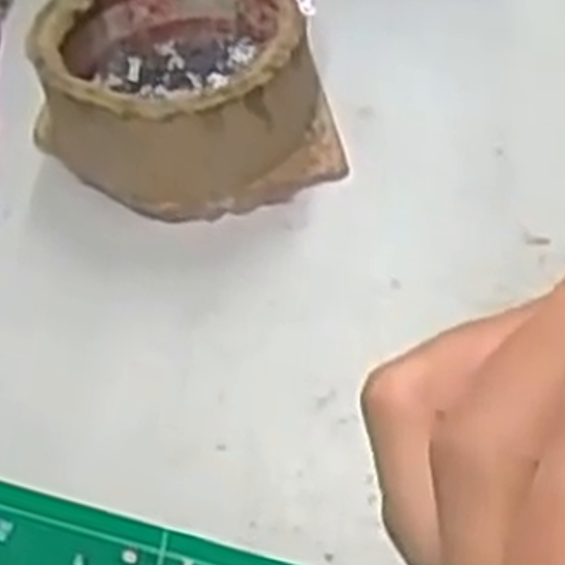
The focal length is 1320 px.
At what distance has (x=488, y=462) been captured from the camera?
21.1 centimetres

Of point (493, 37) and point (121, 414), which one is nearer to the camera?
point (121, 414)

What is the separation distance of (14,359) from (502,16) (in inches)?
8.04

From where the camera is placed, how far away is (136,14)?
0.45m

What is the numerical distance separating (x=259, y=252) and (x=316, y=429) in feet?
0.22

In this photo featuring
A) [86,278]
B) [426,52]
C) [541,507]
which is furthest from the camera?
[426,52]

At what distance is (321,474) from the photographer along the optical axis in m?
0.35

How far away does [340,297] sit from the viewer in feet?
1.27

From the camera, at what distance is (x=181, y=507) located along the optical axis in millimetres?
350

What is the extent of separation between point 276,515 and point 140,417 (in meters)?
0.05

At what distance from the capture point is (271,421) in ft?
1.20

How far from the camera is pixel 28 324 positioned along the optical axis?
1.298 feet

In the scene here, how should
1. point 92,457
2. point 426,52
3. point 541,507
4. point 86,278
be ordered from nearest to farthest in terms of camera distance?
point 541,507 → point 92,457 → point 86,278 → point 426,52

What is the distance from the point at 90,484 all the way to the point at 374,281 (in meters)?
0.10

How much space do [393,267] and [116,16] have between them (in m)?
0.14

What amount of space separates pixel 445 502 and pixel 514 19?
0.910ft

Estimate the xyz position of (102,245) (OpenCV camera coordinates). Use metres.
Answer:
(-0.055, -0.012, 0.416)

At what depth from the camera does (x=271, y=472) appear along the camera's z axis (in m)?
0.36

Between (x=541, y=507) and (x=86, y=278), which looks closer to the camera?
(x=541, y=507)

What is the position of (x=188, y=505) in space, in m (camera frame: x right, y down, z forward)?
(-0.023, 0.057, 0.351)

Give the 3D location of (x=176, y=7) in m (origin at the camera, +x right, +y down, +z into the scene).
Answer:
(-0.036, -0.094, 0.454)

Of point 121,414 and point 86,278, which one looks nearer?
point 121,414

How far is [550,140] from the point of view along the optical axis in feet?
1.36
